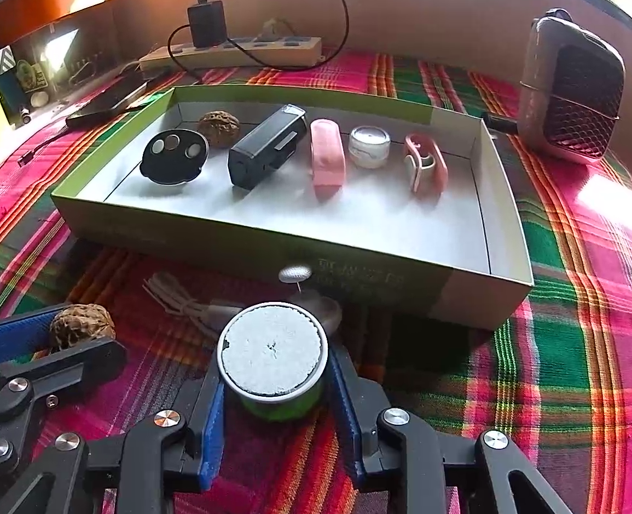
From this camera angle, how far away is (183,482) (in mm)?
59

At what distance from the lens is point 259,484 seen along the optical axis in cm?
9.6

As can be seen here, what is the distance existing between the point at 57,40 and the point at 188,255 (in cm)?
50.5

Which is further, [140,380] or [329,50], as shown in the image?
[329,50]

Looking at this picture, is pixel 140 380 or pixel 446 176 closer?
pixel 140 380

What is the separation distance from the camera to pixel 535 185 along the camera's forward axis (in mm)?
221

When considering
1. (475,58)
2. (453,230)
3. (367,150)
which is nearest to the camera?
(453,230)

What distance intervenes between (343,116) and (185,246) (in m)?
0.152

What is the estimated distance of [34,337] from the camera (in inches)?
4.11

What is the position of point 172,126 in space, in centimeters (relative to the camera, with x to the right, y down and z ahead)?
(-11.5, -10.9, 24.5)

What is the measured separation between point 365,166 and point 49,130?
370 mm

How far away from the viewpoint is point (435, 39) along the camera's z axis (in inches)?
15.87

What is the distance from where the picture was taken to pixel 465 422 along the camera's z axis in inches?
4.40

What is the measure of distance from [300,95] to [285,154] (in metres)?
0.057

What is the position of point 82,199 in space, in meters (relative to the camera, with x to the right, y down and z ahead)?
(-0.115, -0.030, 0.138)

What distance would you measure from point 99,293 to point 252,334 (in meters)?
0.099

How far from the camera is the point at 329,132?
0.196 meters

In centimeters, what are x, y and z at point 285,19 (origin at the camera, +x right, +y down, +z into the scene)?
(-3.5, -36.8, 42.7)

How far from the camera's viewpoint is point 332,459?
104 millimetres

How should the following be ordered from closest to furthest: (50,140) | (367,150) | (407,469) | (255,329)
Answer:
(407,469) < (255,329) < (367,150) < (50,140)

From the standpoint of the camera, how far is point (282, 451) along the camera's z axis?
4.12 inches

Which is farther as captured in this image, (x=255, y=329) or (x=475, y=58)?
(x=475, y=58)

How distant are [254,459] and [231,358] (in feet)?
0.134
